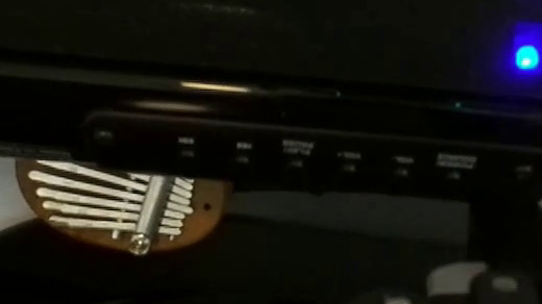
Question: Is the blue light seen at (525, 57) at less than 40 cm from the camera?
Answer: yep

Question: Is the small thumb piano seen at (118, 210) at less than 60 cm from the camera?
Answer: yep

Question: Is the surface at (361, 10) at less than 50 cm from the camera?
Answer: yep

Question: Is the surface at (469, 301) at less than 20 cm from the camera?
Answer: yep

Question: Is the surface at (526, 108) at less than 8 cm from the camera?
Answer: nope

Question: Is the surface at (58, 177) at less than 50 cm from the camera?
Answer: yep

